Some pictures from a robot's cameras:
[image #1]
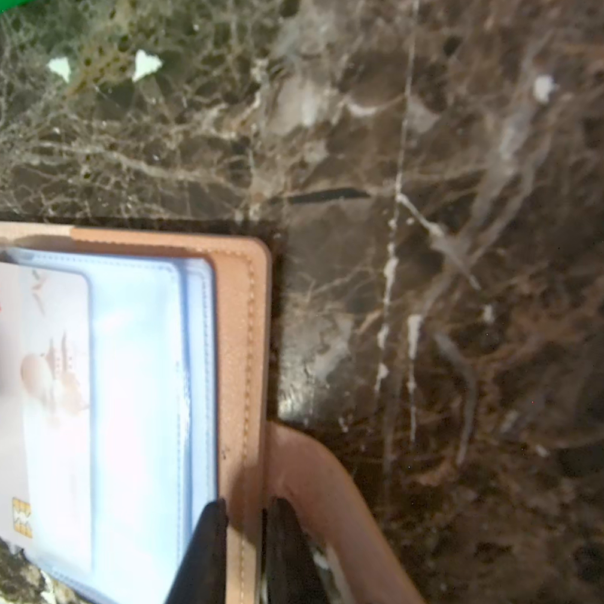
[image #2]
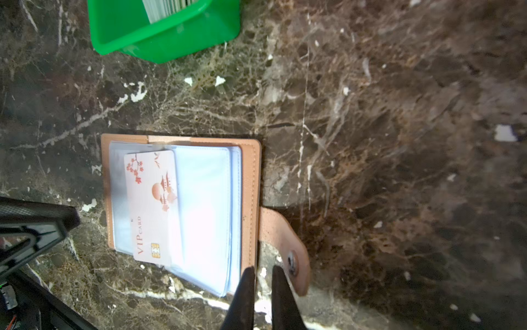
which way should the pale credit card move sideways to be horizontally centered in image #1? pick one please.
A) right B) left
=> A)
